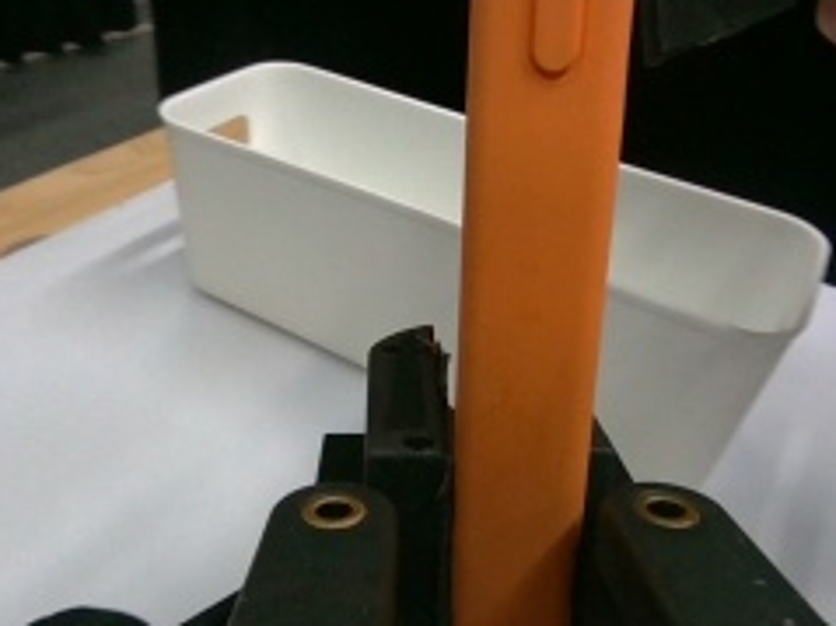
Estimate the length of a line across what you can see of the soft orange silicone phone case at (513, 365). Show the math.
Physical size ≈ 1.3 cm
Edges: (458, 363), (591, 369)
Apparent size = sqrt((591 - 458)^2 + (369 - 363)^2) = 133 px
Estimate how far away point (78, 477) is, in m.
0.295
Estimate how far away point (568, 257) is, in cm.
7.0
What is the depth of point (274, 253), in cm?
34.0
